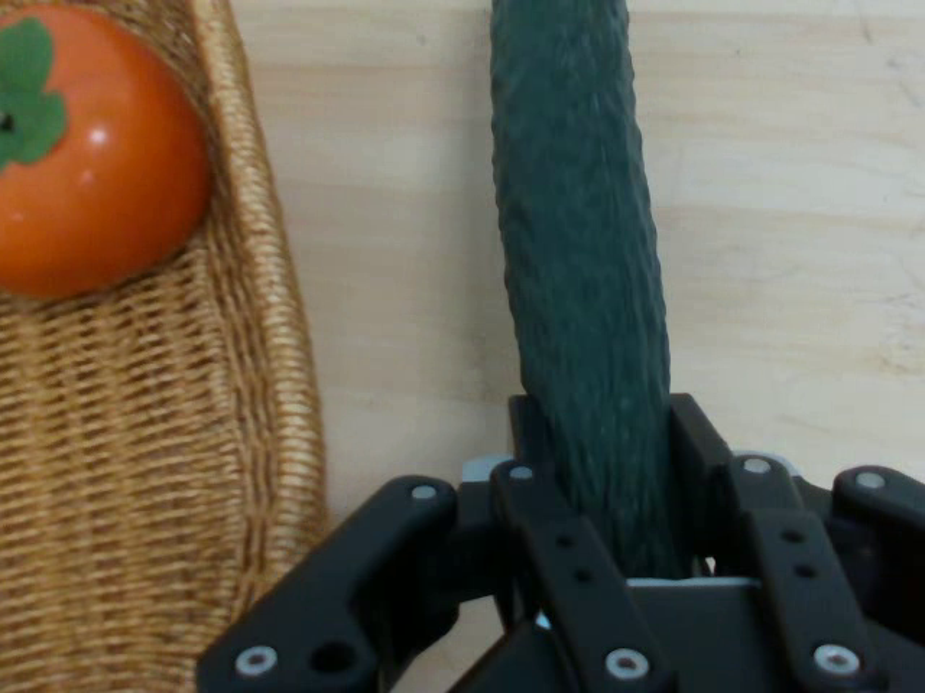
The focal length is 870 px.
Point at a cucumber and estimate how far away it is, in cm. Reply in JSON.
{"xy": [586, 289], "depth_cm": 18.0}
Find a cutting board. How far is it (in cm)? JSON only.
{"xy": [781, 217], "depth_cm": 27.5}
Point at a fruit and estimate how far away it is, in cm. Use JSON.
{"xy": [94, 152], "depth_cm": 24.3}
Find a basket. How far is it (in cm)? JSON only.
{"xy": [175, 478], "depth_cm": 27.4}
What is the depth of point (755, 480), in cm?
14.2
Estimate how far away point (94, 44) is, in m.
0.251
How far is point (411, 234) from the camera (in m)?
0.296
